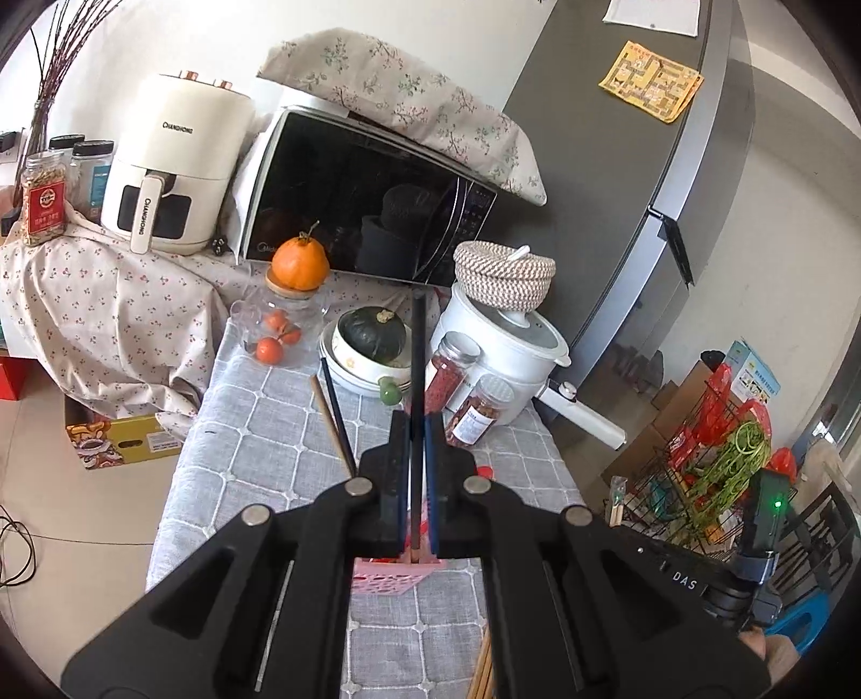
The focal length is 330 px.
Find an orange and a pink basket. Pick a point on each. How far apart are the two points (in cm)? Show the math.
Orange: at (299, 264), depth ≈ 40.2 cm
Pink basket: at (388, 578), depth ≈ 22.7 cm
Gap across the image ≈ 32.6 cm
Depth gap = 40.2 − 22.7 = 17.5 cm
Distance = √(gap across the image² + depth gap²) = √(32.6² + 17.5²) = 37.0 cm
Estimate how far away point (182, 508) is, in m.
0.236
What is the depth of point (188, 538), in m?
0.214
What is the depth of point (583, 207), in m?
0.644
